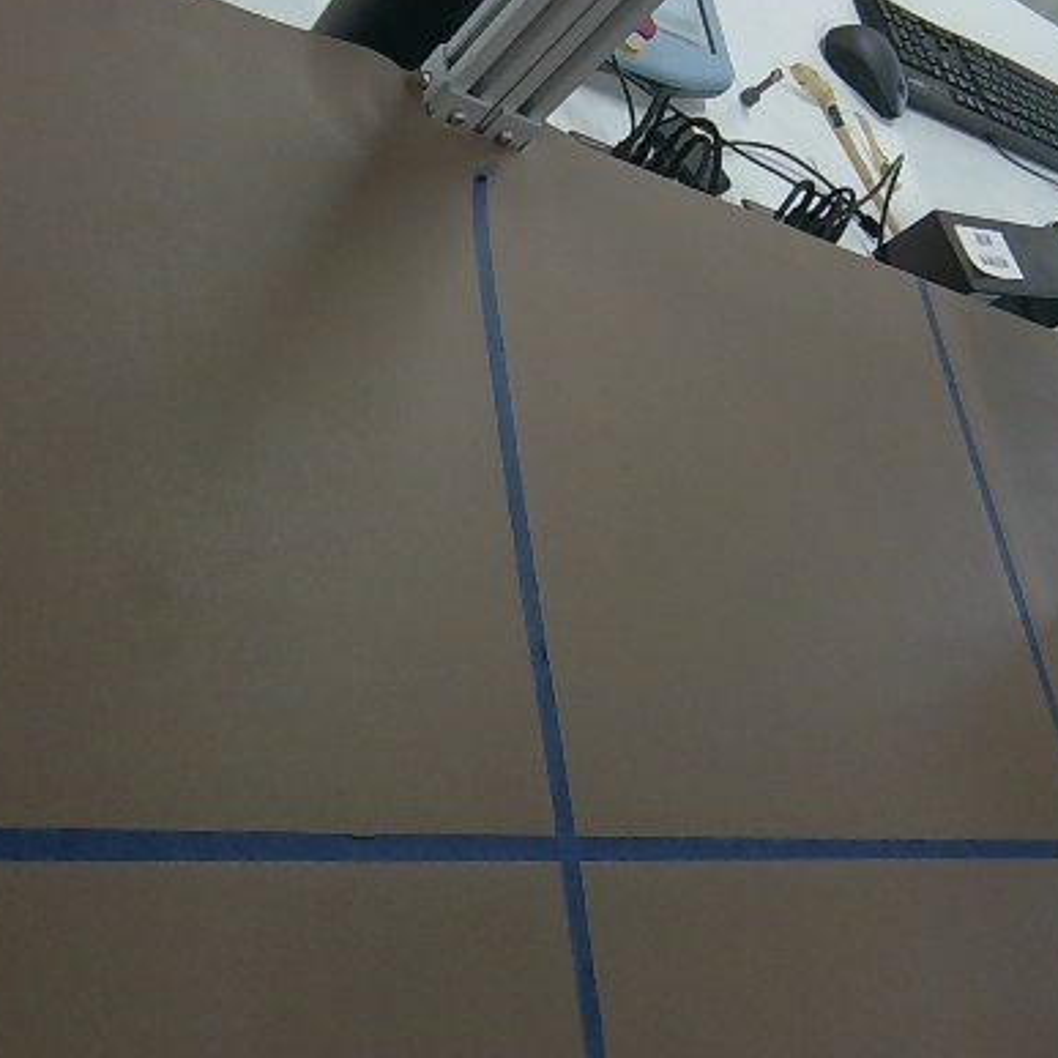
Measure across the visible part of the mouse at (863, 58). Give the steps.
Physical size ≈ 10.2 cm
Endpoints: (833, 28), (906, 101)
Apparent size = √((906 - 833)² + (101 - 28)²) = 103 px
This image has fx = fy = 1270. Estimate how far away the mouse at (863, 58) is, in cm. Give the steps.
Distance = focal length × physical size / apparent size = 1270 × 10.2 / 103 = 125.8 cm
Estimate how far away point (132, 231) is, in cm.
52.9
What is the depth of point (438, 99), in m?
0.66
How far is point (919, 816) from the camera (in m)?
0.65
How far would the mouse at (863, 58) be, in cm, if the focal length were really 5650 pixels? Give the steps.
Distance = focal length × physical size / apparent size = 5650 × 10.2 / 103 = 559.5 cm
